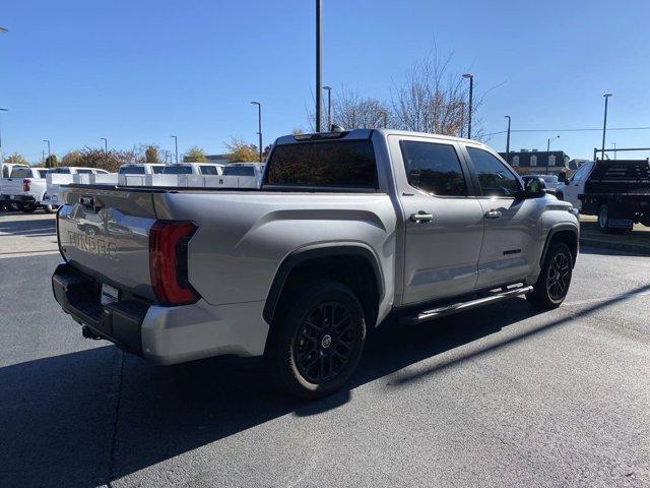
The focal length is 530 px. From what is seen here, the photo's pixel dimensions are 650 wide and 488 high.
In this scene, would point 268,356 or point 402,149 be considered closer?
point 268,356

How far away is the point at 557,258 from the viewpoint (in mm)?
6227

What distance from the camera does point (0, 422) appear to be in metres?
3.44

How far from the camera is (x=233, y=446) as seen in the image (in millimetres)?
3178

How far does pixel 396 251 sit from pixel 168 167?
1859cm

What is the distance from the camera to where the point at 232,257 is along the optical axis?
3.08 meters

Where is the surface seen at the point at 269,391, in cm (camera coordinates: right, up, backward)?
(-41, -110, -397)

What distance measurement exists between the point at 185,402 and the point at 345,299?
1358 millimetres

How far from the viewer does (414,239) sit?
166 inches

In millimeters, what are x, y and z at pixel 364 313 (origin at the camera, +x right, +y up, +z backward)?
(298, -529, -4051)

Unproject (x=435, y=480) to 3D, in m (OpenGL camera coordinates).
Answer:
(0.59, -1.26, -2.85)

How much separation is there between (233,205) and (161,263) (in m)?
0.53

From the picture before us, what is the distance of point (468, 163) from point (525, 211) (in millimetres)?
966

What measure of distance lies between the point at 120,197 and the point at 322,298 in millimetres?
1441

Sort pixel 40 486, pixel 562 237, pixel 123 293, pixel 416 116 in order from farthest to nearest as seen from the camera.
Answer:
1. pixel 416 116
2. pixel 562 237
3. pixel 123 293
4. pixel 40 486

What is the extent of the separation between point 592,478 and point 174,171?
20.0 m

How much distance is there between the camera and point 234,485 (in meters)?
2.78

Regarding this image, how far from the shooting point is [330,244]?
11.7 feet

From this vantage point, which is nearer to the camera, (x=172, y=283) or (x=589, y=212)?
(x=172, y=283)

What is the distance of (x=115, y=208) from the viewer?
10.7ft

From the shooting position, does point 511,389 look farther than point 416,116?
No

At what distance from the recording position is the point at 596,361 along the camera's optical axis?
4652 mm

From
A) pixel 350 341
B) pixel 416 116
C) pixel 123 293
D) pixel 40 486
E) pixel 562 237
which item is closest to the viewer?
pixel 40 486
